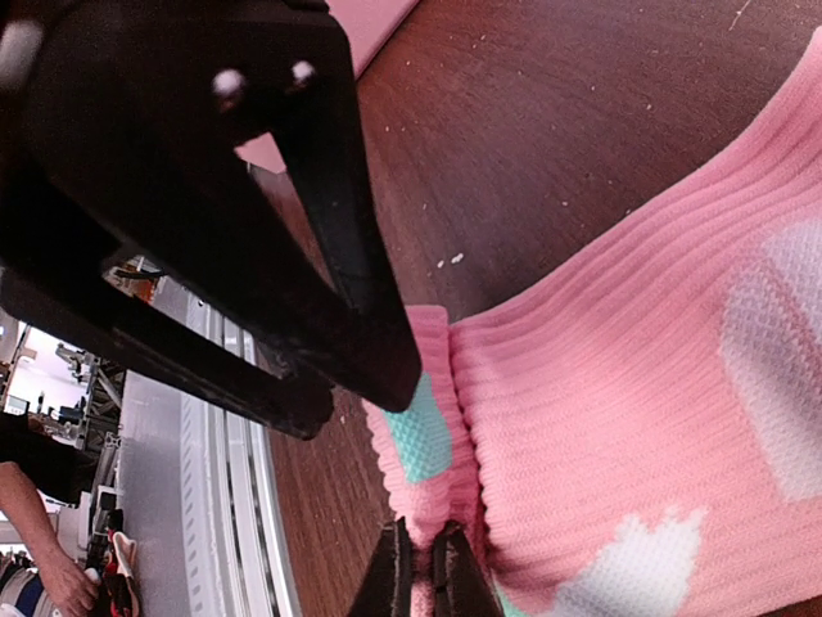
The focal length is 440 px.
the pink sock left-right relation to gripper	right
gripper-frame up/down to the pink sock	up by 40mm
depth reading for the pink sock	73mm
